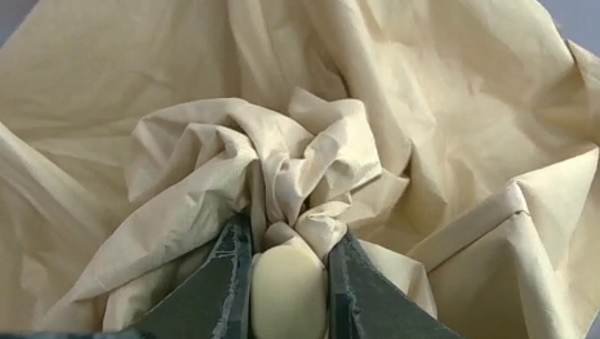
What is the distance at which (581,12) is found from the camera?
70.5 centimetres

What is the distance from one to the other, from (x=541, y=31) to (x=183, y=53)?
135 millimetres

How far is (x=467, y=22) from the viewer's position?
0.690ft

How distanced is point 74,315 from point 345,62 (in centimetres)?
11.4

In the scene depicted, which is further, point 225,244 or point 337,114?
point 337,114

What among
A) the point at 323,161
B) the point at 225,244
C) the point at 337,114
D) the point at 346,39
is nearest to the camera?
the point at 225,244

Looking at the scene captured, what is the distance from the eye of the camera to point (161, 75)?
0.211 meters

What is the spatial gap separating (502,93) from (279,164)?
116mm

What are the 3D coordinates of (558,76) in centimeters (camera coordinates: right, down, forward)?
(9.9, -3.6, 21.3)

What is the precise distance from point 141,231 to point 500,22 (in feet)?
0.502

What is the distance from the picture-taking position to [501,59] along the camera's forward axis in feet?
0.697

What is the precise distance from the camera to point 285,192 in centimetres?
13.8

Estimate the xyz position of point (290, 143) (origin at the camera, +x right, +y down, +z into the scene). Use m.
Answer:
(-0.003, -0.007, 0.154)

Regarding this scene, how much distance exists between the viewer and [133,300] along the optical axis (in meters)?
0.127

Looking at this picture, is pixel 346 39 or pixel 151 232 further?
pixel 346 39

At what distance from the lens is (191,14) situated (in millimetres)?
208

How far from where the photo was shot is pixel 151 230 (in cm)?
13.4

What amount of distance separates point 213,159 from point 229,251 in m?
0.033

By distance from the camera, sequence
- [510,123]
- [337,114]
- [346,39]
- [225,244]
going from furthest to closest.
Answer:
[510,123] → [346,39] → [337,114] → [225,244]

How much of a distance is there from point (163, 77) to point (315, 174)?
9.5 centimetres

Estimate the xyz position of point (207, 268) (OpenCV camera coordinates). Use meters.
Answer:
(-0.018, 0.019, 0.106)

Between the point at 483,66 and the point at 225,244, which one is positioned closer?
the point at 225,244

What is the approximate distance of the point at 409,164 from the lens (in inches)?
7.47
